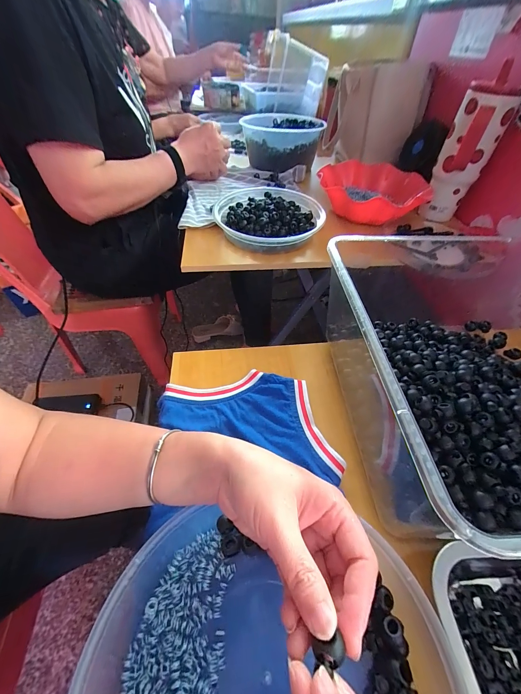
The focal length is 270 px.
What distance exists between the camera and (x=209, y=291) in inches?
47.49

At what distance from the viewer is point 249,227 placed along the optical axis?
514 mm

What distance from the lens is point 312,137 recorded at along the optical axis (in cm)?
84.3

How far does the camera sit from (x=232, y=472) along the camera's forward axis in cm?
18.6

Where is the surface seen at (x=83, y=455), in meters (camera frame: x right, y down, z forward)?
(-0.146, 0.090, 0.226)

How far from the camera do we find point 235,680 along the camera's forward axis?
18.6cm

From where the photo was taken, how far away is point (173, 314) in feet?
3.73

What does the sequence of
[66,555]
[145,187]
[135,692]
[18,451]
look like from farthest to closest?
[145,187], [66,555], [18,451], [135,692]

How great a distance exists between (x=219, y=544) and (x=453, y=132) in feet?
2.92

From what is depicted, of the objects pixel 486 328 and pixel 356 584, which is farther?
pixel 486 328

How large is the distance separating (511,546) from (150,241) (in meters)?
0.74

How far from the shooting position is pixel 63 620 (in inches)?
22.62

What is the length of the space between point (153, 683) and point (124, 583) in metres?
0.06

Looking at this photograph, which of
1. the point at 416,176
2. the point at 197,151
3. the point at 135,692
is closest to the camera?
the point at 135,692

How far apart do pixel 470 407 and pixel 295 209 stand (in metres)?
0.47

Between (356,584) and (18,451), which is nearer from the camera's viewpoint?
(356,584)

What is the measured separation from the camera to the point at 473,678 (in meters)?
0.17

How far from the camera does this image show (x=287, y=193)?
600 millimetres

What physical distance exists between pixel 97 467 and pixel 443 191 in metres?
0.85

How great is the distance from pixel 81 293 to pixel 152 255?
8.93 inches

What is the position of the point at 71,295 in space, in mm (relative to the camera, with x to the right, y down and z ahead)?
(-492, -133, 715)

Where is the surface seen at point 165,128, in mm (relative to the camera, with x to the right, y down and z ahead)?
(-470, -1079, 1353)

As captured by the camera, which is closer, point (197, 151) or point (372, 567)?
point (372, 567)
